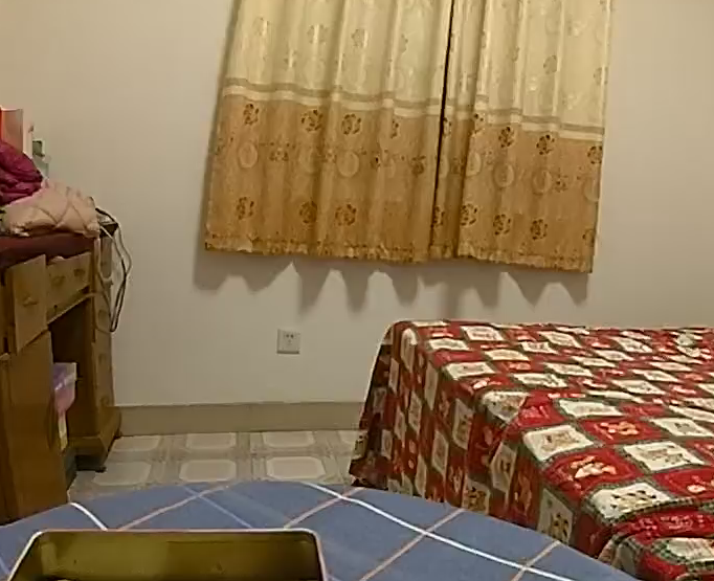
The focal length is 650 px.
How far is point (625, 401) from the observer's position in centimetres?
92.8

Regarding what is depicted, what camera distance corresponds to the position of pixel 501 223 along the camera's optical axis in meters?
2.461

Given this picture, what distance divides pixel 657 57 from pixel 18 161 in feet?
8.240

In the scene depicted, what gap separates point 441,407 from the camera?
116.5 cm

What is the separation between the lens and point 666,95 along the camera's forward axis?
258.5 centimetres

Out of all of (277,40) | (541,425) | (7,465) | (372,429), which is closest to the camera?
(541,425)

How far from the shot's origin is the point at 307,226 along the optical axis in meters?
2.370

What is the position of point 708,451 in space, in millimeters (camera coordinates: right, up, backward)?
(432, -182, -688)

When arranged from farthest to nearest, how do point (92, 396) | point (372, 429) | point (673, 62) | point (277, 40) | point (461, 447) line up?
1. point (673, 62)
2. point (277, 40)
3. point (92, 396)
4. point (372, 429)
5. point (461, 447)

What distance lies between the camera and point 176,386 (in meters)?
2.421

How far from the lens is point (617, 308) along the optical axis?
8.804ft

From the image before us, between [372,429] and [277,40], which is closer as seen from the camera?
[372,429]

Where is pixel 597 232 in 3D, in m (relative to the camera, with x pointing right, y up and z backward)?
(1.003, 0.280, -2.614)

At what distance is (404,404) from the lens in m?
1.425

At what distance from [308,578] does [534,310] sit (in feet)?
7.722

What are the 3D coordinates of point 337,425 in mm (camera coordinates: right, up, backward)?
(-80, -537, -2534)

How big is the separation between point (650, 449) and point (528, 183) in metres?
1.895

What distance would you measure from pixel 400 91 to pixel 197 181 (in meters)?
0.805

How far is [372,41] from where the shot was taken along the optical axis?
2310 millimetres

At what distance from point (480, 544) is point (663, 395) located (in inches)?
28.49

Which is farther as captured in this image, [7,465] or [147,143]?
[147,143]

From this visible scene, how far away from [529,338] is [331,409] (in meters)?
1.249

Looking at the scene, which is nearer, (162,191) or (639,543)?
(639,543)
